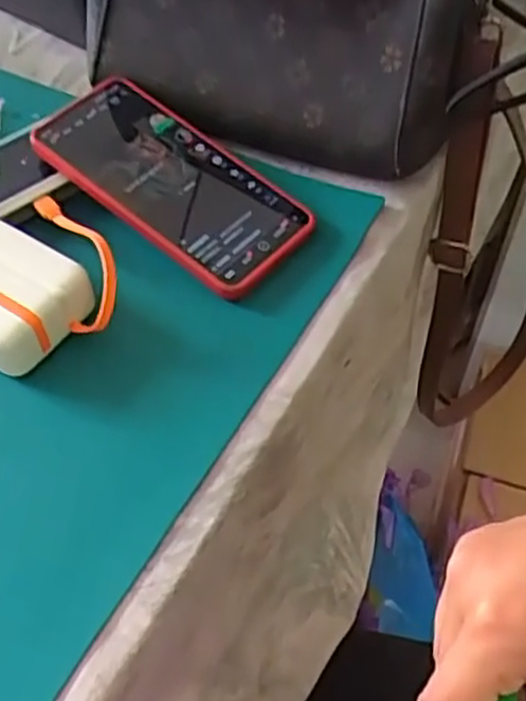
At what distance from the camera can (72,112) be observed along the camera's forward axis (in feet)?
1.59

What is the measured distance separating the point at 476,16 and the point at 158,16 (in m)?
0.18

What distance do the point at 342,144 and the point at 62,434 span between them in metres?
0.23

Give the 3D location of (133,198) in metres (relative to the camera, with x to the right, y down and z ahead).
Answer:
(-0.074, -0.086, 0.462)

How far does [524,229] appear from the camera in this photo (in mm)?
954

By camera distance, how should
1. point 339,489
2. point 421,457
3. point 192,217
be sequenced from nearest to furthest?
point 192,217
point 339,489
point 421,457

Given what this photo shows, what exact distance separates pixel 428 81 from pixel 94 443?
264 millimetres

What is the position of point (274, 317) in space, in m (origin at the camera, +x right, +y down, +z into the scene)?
(0.006, -0.018, 0.443)

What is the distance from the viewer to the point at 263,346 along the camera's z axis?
0.43m

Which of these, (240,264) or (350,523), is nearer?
(240,264)

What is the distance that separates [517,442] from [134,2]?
0.64 meters

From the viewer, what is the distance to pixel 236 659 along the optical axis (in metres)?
0.50

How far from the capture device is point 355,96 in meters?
0.46

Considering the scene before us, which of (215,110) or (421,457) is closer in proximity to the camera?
(215,110)

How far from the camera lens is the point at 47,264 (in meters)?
0.42

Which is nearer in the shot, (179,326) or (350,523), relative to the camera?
(179,326)

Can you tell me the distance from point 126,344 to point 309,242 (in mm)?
121

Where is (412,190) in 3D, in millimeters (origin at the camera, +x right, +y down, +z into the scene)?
(88, -94, 482)

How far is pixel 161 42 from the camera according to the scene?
1.619 ft

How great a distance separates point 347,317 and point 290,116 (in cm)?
12.9

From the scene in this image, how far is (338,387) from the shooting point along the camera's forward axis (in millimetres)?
486

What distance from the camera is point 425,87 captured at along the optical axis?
44.6cm

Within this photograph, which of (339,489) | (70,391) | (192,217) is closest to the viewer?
(70,391)
